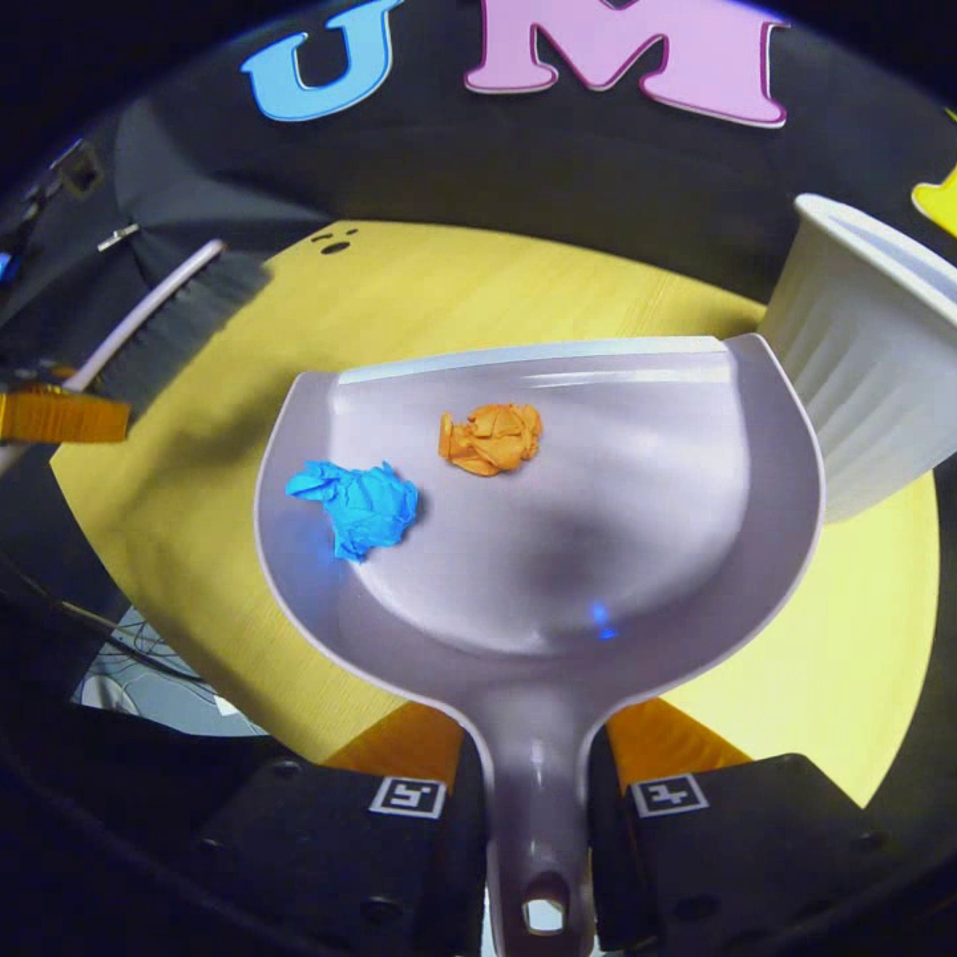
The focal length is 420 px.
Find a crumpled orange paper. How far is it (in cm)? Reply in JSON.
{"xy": [491, 437], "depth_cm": 16.8}
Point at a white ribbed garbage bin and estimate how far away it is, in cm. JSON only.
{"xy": [883, 352], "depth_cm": 12.7}
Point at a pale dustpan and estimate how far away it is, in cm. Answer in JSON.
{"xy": [597, 532], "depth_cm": 15.7}
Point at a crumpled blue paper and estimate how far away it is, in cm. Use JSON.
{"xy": [358, 505], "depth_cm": 16.1}
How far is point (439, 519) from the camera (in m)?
0.166
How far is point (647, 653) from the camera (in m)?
0.124
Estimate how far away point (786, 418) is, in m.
0.139
